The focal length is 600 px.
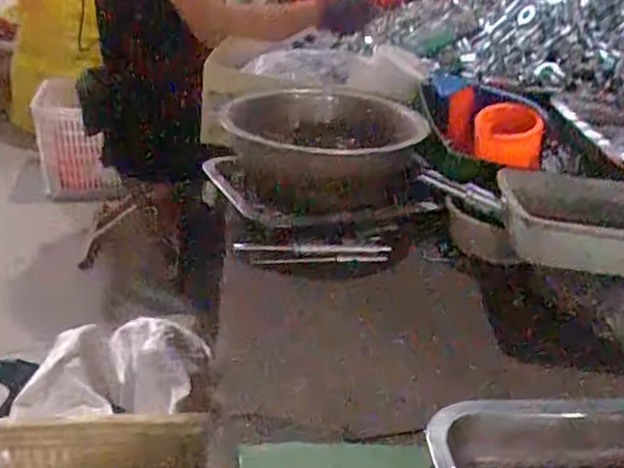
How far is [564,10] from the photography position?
917 millimetres

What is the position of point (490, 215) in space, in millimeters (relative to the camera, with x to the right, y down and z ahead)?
(178, -18, 593)

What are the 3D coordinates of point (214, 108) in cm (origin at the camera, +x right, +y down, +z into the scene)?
(-12.1, -15.5, 73.5)

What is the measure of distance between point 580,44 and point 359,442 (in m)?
0.740

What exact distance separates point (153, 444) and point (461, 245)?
50.2 centimetres

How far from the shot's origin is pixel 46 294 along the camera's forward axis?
5.573 feet

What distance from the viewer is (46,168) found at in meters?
2.029

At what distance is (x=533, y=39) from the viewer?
2.939ft

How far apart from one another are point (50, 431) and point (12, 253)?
1.049 metres

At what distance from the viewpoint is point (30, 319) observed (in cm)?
172.6

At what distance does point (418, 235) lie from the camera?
2.039 feet

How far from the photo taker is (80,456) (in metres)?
0.806

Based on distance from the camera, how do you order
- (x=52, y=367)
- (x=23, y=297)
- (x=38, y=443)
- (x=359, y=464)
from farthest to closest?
(x=23, y=297), (x=52, y=367), (x=38, y=443), (x=359, y=464)

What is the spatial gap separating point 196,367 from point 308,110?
1.467 ft

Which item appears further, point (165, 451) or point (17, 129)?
point (17, 129)

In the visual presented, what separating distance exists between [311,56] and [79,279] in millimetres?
1147

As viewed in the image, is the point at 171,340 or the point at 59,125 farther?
the point at 59,125

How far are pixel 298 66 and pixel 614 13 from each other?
0.501 metres

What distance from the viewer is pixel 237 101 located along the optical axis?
70.3 cm

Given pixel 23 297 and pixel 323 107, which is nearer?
pixel 323 107

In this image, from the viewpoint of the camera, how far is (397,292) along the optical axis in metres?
0.604

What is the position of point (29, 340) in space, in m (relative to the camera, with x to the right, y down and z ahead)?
(-0.822, 0.309, 1.734)

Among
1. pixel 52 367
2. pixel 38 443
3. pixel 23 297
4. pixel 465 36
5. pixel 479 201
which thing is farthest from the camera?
pixel 23 297
